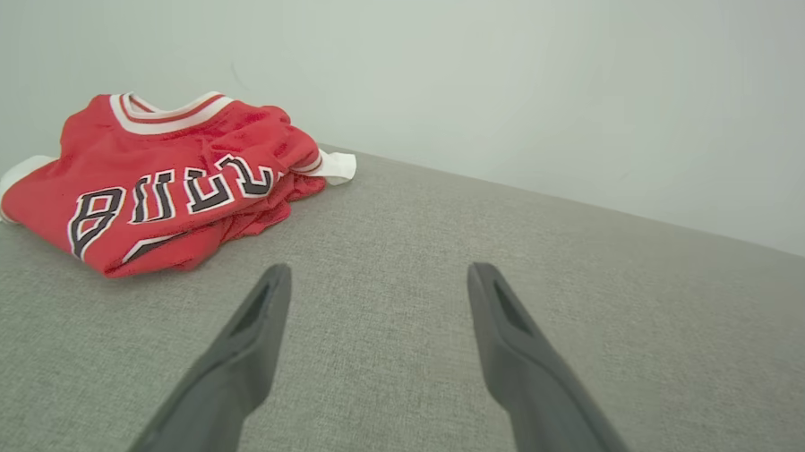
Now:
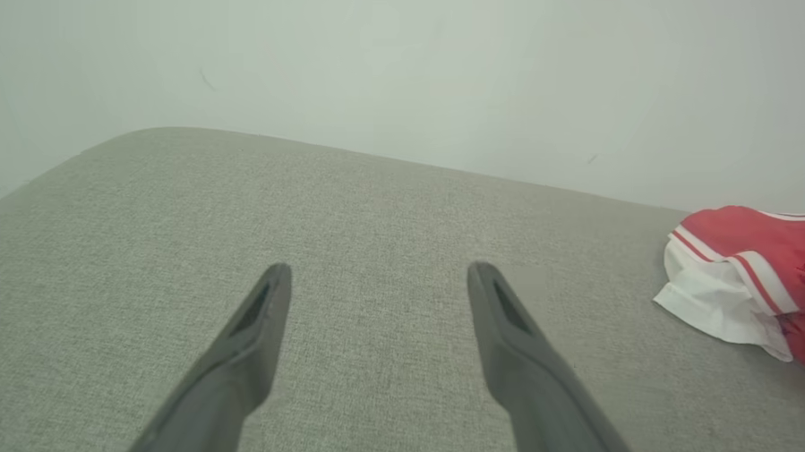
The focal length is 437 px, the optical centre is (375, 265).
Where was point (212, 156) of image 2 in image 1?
hidden
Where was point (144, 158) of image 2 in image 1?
hidden
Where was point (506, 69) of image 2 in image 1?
[541, 80]
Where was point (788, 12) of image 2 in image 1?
out of view
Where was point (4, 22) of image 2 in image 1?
[43, 12]
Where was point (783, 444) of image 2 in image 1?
out of view
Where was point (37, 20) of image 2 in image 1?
[75, 11]
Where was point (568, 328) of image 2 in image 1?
[605, 354]
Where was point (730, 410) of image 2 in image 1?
[773, 450]
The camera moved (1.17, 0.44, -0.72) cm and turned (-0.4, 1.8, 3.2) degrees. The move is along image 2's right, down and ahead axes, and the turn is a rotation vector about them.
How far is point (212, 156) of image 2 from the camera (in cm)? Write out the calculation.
Same point in image 1: hidden, so can't triangulate
Estimated depth ~ 42.9 cm
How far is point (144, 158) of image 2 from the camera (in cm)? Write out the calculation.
Same point in image 1: hidden, so can't triangulate
Estimated depth ~ 41.2 cm
